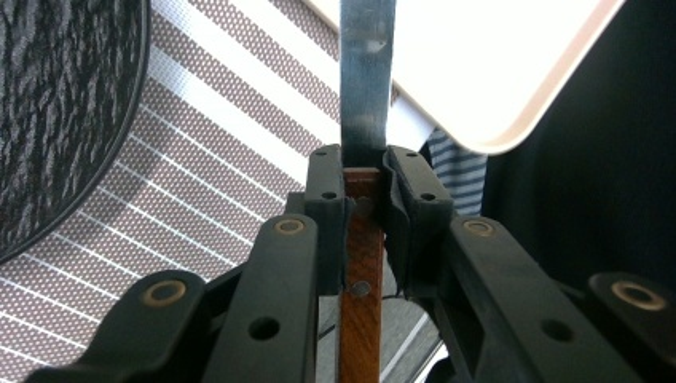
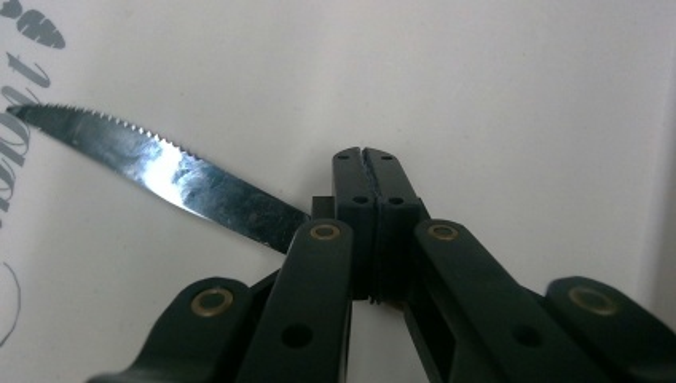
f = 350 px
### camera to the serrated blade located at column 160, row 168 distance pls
Roughly 105 millimeters.

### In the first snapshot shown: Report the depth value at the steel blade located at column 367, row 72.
Roughly 91 millimeters.

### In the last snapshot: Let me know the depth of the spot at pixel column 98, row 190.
Roughly 102 millimeters.

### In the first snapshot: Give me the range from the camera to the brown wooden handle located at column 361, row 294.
Roughly 101 millimeters.

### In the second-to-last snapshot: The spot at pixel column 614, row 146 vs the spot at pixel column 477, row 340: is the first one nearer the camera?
No.

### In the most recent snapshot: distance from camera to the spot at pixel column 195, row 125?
Roughly 107 millimeters.

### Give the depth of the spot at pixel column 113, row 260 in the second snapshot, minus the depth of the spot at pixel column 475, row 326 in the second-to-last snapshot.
30 millimeters.

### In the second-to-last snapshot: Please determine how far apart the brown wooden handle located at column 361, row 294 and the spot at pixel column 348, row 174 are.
Roughly 35 millimeters.

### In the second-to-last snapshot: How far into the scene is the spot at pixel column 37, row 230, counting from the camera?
Roughly 122 millimeters.

